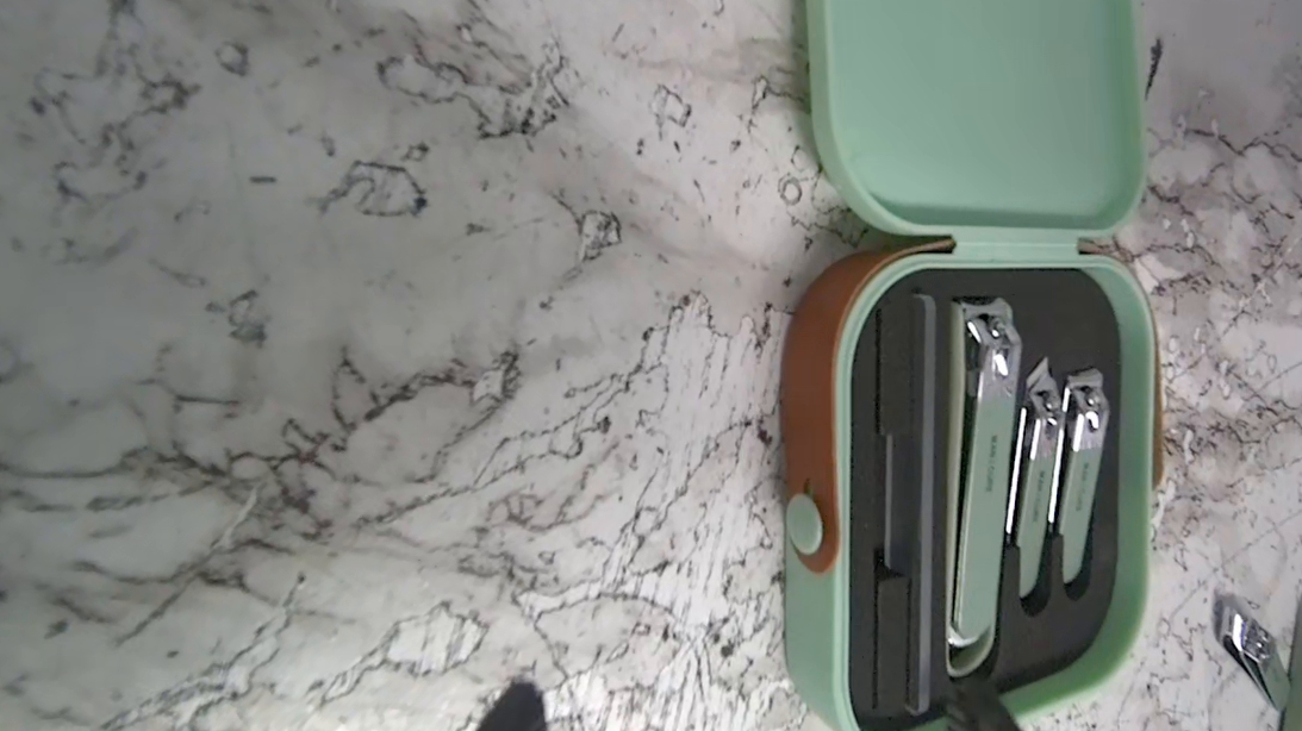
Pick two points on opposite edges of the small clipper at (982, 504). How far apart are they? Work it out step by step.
Actual size ≈ 8.3 cm
Opposite edges: (978, 664), (988, 298)
Size in pixels = √((988 − 978)² + (664 − 298)²) = 366 px
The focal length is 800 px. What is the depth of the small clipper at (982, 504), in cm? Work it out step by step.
Distance = focal length × actual size ÷ size in pixels = 800 × 8.3 ÷ 366 = 18.1 cm
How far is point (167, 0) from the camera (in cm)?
11.9
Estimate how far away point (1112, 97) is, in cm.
22.8
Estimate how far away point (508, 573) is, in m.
0.146
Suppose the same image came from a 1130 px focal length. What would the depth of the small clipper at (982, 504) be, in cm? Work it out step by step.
Distance = focal length × actual size ÷ size in pixels = 1130 × 8.3 ÷ 366 = 25.6 cm
